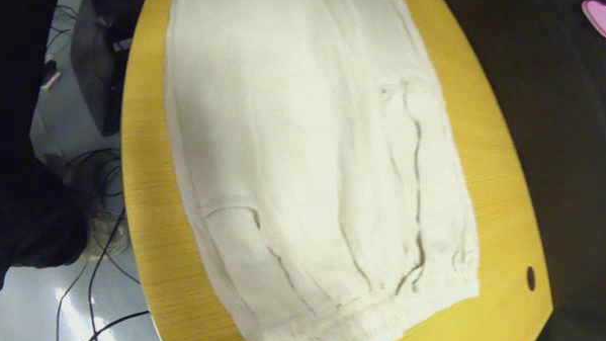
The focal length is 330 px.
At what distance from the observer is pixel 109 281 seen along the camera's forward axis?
0.757m

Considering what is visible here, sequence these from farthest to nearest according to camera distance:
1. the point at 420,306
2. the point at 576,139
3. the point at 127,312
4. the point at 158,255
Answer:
the point at 127,312 > the point at 576,139 > the point at 420,306 > the point at 158,255

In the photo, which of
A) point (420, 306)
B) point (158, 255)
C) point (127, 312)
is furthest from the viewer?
point (127, 312)

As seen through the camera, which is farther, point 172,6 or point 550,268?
point 550,268

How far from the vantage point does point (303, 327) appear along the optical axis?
0.215 metres

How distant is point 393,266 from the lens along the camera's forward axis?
281mm

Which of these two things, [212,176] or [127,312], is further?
[127,312]

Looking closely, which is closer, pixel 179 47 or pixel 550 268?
pixel 179 47

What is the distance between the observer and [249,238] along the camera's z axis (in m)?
0.220

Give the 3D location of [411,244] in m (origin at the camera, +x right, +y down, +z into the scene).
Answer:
(0.109, 0.084, 0.307)

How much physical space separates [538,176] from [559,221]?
0.412 feet

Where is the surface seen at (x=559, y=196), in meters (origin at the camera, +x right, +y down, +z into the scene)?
(0.546, 0.042, 0.537)

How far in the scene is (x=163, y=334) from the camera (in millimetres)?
171

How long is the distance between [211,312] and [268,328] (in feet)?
0.142

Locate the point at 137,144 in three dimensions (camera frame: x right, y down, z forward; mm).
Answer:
(-116, -25, 204)

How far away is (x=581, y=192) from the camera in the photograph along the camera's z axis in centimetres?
49.2

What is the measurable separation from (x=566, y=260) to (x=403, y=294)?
558 mm

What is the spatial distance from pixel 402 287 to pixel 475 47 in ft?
2.228

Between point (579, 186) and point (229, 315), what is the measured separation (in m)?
0.696

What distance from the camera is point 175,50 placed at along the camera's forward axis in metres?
0.232

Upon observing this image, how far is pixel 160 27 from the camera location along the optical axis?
0.235 meters

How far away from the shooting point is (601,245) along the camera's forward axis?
449 mm
